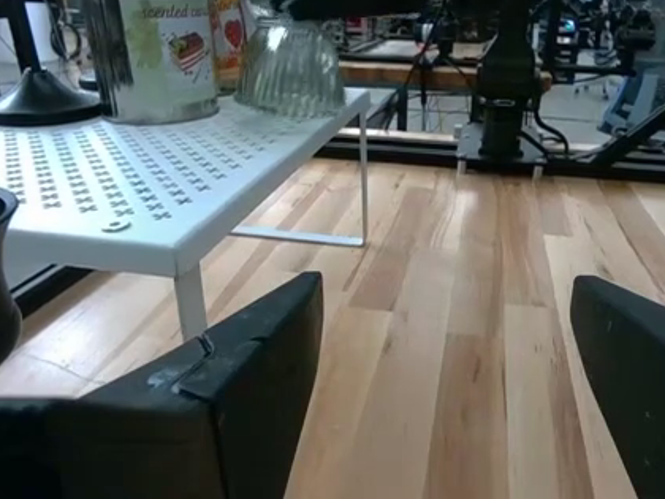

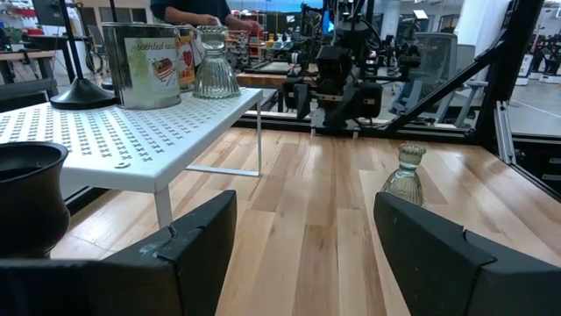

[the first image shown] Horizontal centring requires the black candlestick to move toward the right.
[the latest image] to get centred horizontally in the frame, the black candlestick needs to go right.
